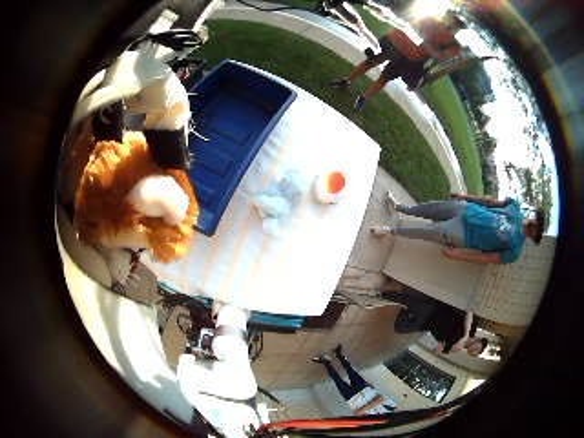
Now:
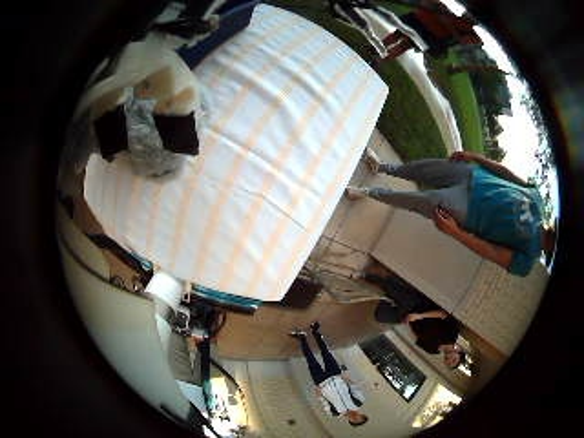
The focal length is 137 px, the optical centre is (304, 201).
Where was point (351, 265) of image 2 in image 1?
[366, 286]
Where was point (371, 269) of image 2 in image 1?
[385, 286]
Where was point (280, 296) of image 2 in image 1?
[321, 310]
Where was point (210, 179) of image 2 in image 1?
[278, 237]
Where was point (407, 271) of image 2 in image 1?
[419, 281]
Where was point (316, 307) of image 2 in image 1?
[338, 330]
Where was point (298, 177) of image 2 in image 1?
[330, 228]
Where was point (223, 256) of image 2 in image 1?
[285, 285]
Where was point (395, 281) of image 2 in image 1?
[410, 294]
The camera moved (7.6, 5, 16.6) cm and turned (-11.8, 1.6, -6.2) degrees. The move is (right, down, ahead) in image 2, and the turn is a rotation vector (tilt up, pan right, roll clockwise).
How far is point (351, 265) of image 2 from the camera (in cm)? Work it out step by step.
In image 1: (366, 286)
Lens distortion: too large to triangulate
Depth by eye: about 148.8 cm
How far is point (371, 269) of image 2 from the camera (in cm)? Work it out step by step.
In image 1: (385, 286)
Lens distortion: too large to triangulate
Depth by eye: about 157.6 cm
